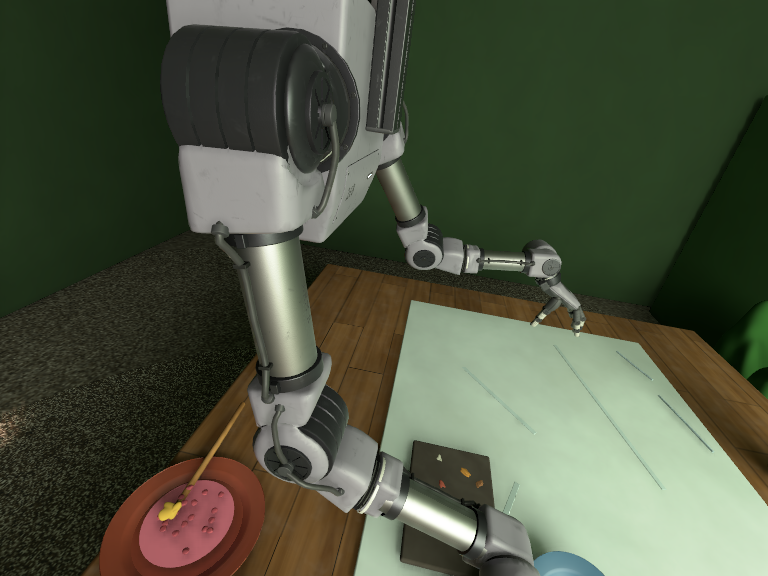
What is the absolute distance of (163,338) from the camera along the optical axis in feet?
7.218

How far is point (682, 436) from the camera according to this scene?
99.3 cm

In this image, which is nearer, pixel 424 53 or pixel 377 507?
pixel 377 507

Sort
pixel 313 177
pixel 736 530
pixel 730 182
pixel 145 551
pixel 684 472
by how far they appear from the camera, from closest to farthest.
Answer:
1. pixel 313 177
2. pixel 145 551
3. pixel 736 530
4. pixel 684 472
5. pixel 730 182

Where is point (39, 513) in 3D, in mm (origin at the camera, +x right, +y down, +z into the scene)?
(-1225, 802, 1287)

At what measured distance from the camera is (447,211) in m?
3.378

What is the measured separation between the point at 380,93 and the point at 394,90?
0.017m

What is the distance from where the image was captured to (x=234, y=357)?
2.128 m

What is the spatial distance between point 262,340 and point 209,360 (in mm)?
1989

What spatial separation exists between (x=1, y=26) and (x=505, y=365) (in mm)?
3023

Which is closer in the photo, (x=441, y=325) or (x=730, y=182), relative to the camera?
(x=441, y=325)

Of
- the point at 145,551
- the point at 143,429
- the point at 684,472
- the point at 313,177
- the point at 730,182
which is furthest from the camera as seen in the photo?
the point at 730,182

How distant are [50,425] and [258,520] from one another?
1559 mm

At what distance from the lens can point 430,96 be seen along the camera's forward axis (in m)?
2.985

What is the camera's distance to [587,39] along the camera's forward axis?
265.7 centimetres

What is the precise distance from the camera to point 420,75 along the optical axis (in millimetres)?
2931

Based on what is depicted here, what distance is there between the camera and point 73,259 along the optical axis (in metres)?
2.560

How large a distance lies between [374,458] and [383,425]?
49.5cm

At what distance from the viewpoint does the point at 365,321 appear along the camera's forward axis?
1327 millimetres

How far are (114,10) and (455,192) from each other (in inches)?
112.06

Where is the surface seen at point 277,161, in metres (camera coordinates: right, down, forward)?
(-0.074, -0.088, 0.251)

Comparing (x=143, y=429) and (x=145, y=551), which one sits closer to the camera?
(x=145, y=551)

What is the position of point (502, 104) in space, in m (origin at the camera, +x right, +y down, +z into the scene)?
(0.958, -1.483, 2.927)
